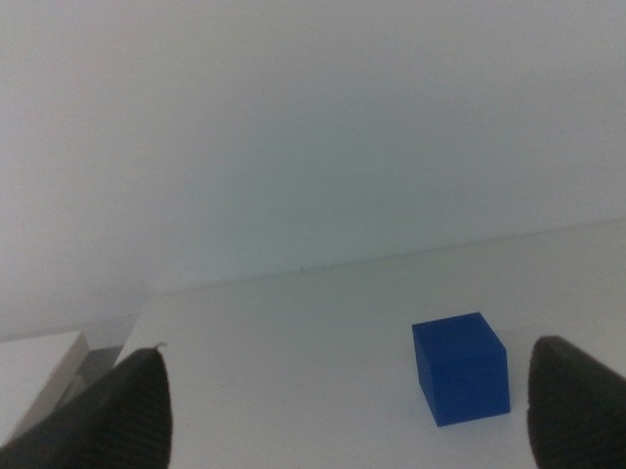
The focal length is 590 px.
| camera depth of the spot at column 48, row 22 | 0.557 meters |
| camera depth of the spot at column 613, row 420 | 0.085 meters |
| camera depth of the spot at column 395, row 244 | 0.644 meters |
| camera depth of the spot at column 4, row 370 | 0.550 meters |
